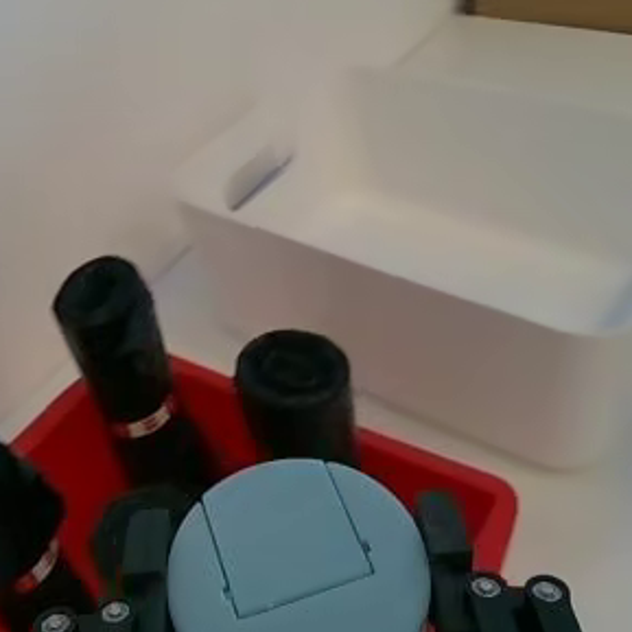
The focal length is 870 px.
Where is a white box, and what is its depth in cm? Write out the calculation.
Location: (497, 248)
Edge pixels: (371, 393), (490, 89)
Size in pixels = sqrt((490 - 371)^2 + (393 - 89)^2) = 326 px
True size: about 21.7 cm
Distance = focal length * true size / size in pixels = 870 * 21.7 / 326 = 57.9 cm
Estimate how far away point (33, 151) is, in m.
0.533
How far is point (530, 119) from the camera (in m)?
0.560
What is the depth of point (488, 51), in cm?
89.4
